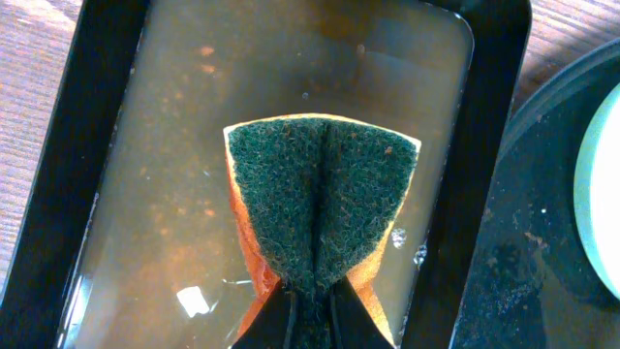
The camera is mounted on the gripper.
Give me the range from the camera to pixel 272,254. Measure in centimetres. 7.8 centimetres.
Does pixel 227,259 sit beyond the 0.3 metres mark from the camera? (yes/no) No.
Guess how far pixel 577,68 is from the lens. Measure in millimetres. 176 millimetres.
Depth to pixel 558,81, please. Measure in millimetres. 176 millimetres.
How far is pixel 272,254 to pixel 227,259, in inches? 3.9 inches.
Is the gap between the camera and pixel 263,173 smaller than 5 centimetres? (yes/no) No.
